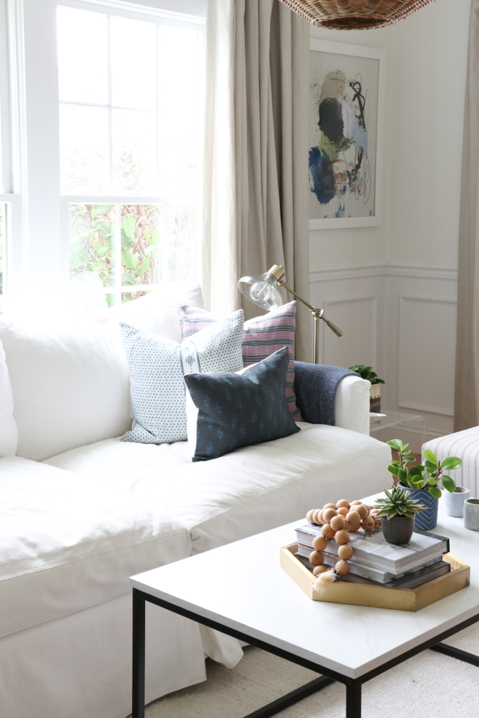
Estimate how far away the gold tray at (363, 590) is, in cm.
136.2
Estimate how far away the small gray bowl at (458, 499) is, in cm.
182.6
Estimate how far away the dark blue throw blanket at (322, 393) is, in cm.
282.6
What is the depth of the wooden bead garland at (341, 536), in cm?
145.2
